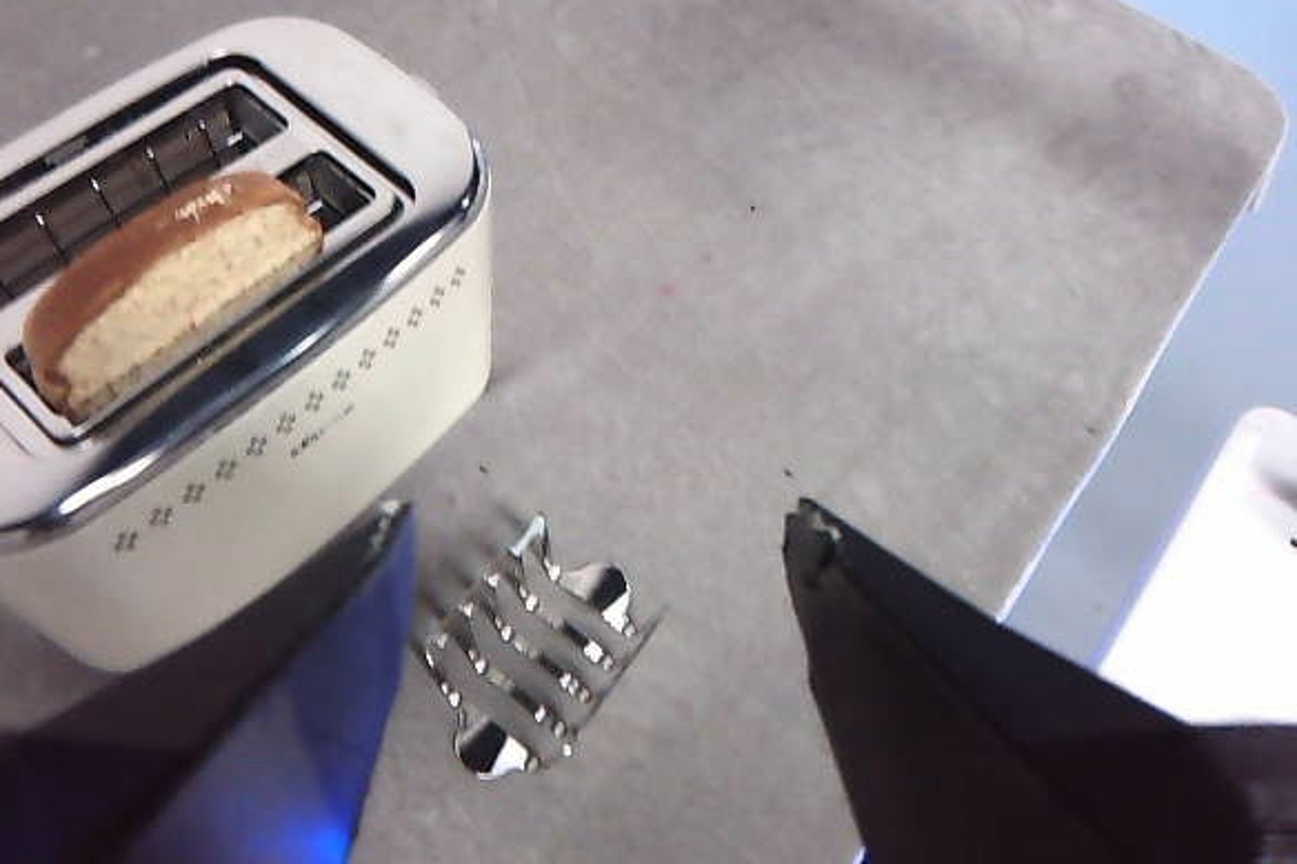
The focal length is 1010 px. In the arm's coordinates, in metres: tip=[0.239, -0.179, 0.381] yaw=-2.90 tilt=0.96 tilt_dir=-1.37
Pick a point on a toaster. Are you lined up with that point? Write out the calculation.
Toaster: at (125, 529)
Spot straight below the gripper: below the image
Gap right in the image ≈ -0.156 m
Gap up in the image ≈ 0.092 m
Image right, in the arm's axes = (cos(yaw), sin(yaw)) = (cos(-2.90), sin(-2.90)) = (-0.971, -0.239)
Image up, in the arm's axes = (-sin(yaw), cos(yaw)) = (0.239, -0.971)
Move = gap right × image right + gap up × image up = -0.156 × (-0.971, -0.239) + 0.092 × (0.239, -0.971) = (0.173, -0.052) m
Target = tip + move = (0.239, -0.179) + (0.173, -0.052) = (0.412, -0.231) m
Length of the move = √(0.173² + (-0.052)²) = 0.181 m
Lined up (within 0.02 m)? 0.181 ≥ 0.02, so no
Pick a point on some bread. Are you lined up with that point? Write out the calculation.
Bread: at (158, 285)
Spot straight below the gripper: below the image
Gap right in the image ≈ -0.134 m
Gap up in the image ≈ 0.144 m
Image right, in the arm's axes = (cos(yaw), sin(yaw)) = (cos(-2.90), sin(-2.90)) = (-0.971, -0.239)
Image up, in the arm's axes = (-sin(yaw), cos(yaw)) = (0.239, -0.971)
Move = gap right × image right + gap up × image up = -0.134 × (-0.971, -0.239) + 0.144 × (0.239, -0.971) = (0.165, -0.108) m
Target = tip + move = (0.239, -0.179) + (0.165, -0.108) = (0.404, -0.287) m
Length of the move = √(0.165² + (-0.108)²) = 0.197 m
Lined up (within 0.02 m)? 0.197 ≥ 0.02, so no
